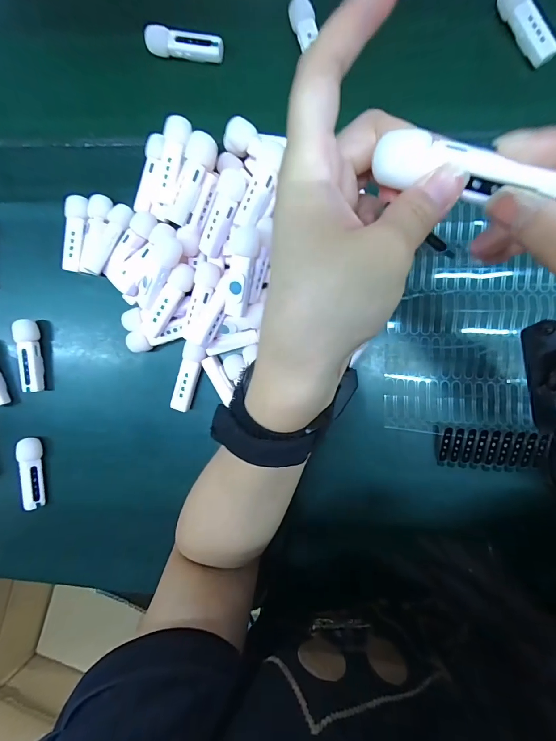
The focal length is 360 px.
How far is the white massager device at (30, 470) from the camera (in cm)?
33.0
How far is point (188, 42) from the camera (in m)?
0.296
